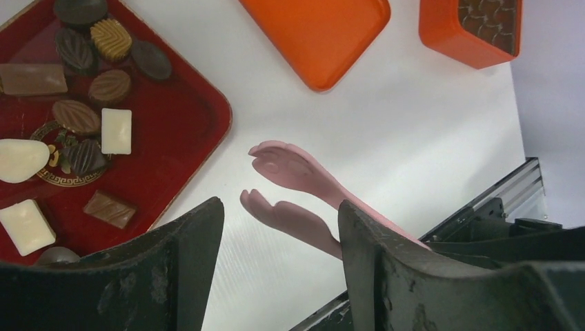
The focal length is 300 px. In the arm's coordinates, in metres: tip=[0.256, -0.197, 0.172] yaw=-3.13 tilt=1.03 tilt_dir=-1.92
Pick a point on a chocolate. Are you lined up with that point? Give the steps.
Chocolate: pixel (110, 209)
Spot straight below the gripper: (201, 191)
Gap right in the image ≈ -0.075 m
Gap up in the image ≈ -0.015 m
Image right, in the arm's axes = (cos(yaw), sin(yaw)) = (cos(-3.13), sin(-3.13)) = (-1.000, -0.012)
Image up, in the arm's axes = (-sin(yaw), cos(yaw)) = (0.012, -1.000)
Move = gap right × image right + gap up × image up = -0.075 × (-1.000, -0.012) + (-0.015) × (0.012, -1.000) = (0.075, 0.016) m
New position = tip + move = (0.256, -0.197) + (0.075, 0.016) = (0.331, -0.181) m
Length of the move = √(0.075² + 0.016²) = 0.077 m
Lined up (within 0.02 m)? 0.077 ≥ 0.02, so no
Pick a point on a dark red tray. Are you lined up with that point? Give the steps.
Dark red tray: pixel (181, 112)
Spot straight below the gripper: (201, 191)
Gap right in the image ≈ -0.021 m
Gap up in the image ≈ 0.073 m
Image right, in the arm's axes = (cos(yaw), sin(yaw)) = (cos(-3.13), sin(-3.13)) = (-1.000, -0.012)
Image up, in the arm's axes = (-sin(yaw), cos(yaw)) = (0.012, -1.000)
Move = gap right × image right + gap up × image up = -0.021 × (-1.000, -0.012) + 0.073 × (0.012, -1.000) = (0.022, -0.073) m
New position = tip + move = (0.256, -0.197) + (0.022, -0.073) = (0.278, -0.270) m
Length of the move = √(0.022² + (-0.073)²) = 0.076 m
Lined up (within 0.02 m)? 0.076 ≥ 0.02, so no
